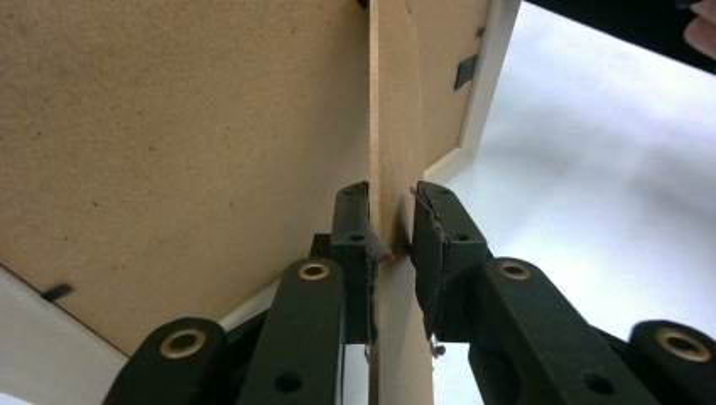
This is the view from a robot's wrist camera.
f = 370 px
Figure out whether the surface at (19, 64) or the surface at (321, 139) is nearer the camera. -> the surface at (19, 64)
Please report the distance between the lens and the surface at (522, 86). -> about 32.6 centimetres
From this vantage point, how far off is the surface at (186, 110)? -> about 12.3 centimetres
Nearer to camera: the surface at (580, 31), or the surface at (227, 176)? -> the surface at (227, 176)
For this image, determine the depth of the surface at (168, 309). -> about 16.4 centimetres
